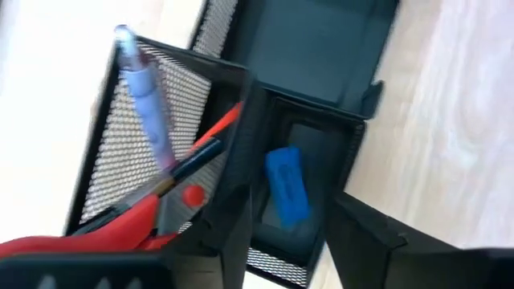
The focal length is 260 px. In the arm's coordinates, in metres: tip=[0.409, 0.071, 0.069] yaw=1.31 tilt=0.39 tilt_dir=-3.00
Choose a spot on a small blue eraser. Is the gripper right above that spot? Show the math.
Small blue eraser: pixel (283, 159)
Going straight down, the gripper lands at: (290, 176)
Gap right in the picture ≈ -0.005 m
Gap up in the picture ≈ 0.012 m
Picture right, in the arm's axes = (cos(yaw), sin(yaw)) = (cos(1.31), sin(1.31)) = (0.258, 0.966)
Picture up, in the arm's axes = (-sin(yaw), cos(yaw)) = (-0.966, 0.258)
Move = gap right × picture right + gap up × picture up = -0.005 × (0.258, 0.966) + 0.012 × (-0.966, 0.258) = (-0.013, -0.002) m
Target = tip + move = (0.409, 0.071) + (-0.013, -0.002) = (0.396, 0.069) m
Distance to move = √((-0.013)² + (-0.002)²) = 0.013 m
Lined up (within 0.02 m)? 0.013 < 0.02, so yes
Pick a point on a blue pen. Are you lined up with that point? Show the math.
Blue pen: pixel (138, 67)
Going straight down, the gripper lands at: (290, 176)
Gap right in the picture ≈ -0.052 m
Gap up in the picture ≈ 0.048 m
Picture right, in the arm's axes = (cos(yaw), sin(yaw)) = (cos(1.31), sin(1.31)) = (0.258, 0.966)
Picture up, in the arm's axes = (-sin(yaw), cos(yaw)) = (-0.966, 0.258)
Move = gap right × picture right + gap up × picture up = -0.052 × (0.258, 0.966) + 0.048 × (-0.966, 0.258) = (-0.060, -0.038) m
Target = tip + move = (0.409, 0.071) + (-0.060, -0.038) = (0.349, 0.033) m
Distance to move = √((-0.060)² + (-0.038)²) = 0.071 m
Lined up (within 0.02 m)? 0.071 ≥ 0.02, so no
